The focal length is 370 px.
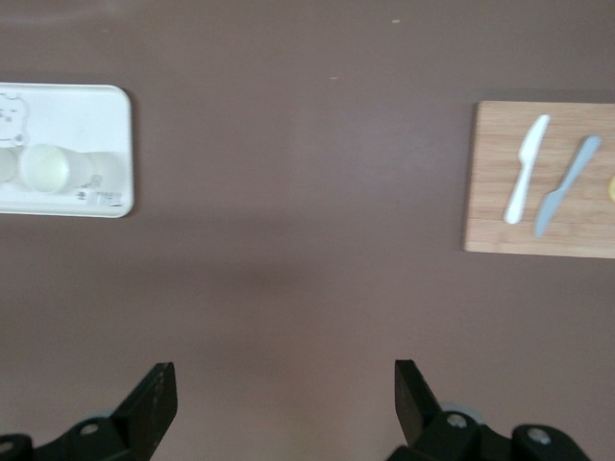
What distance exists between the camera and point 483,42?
568mm

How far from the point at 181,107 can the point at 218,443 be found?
2.016 feet

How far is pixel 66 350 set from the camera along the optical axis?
0.694 metres

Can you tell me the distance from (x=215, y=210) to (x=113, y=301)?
0.844 ft

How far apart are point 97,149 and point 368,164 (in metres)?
0.463

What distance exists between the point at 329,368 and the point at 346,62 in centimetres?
51.7

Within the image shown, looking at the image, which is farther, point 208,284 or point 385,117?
point 208,284

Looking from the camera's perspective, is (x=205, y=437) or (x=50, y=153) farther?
(x=205, y=437)

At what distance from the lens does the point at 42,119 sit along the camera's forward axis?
2.083 feet

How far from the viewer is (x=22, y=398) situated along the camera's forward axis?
2.349 feet

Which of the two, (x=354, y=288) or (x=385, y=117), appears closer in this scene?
(x=385, y=117)

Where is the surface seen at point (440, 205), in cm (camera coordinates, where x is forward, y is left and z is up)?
(60.7, -21.4, 4.4)

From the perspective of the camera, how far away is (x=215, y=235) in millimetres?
642

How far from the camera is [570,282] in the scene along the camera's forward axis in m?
0.609

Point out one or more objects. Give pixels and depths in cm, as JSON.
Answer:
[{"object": "tray", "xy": [118, 134], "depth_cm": 62.8}, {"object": "cup", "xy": [47, 166], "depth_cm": 57.8}]

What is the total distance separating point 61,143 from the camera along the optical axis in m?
0.639

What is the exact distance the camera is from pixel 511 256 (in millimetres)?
610

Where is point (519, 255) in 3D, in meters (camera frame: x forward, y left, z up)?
(0.609, -0.345, -0.039)
